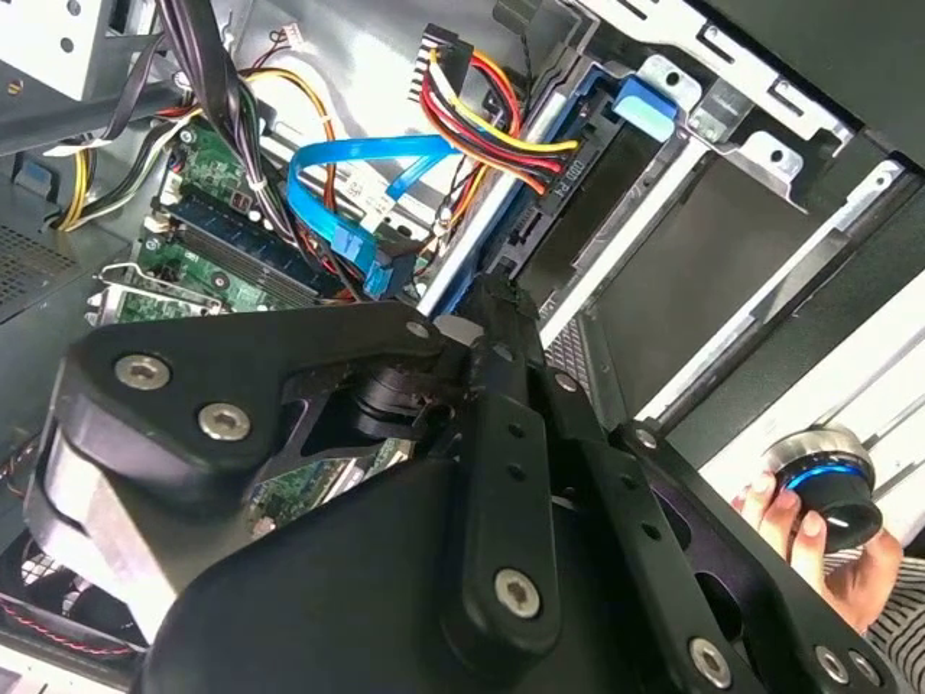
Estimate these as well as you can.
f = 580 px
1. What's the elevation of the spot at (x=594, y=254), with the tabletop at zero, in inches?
roughly 6.0 inches
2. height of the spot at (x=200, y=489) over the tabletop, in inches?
roughly 10.8 inches
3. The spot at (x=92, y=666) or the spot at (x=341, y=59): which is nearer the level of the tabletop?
the spot at (x=341, y=59)
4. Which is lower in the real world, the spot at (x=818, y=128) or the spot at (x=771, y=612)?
the spot at (x=818, y=128)
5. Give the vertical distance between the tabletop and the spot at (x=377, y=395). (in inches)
roughly 9.2 inches
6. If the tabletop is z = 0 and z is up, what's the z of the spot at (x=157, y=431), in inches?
roughly 10.7 inches
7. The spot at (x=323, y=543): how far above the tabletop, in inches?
roughly 10.9 inches
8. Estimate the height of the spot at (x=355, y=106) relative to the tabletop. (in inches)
roughly 0.0 inches
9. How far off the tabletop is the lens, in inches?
roughly 12.7 inches
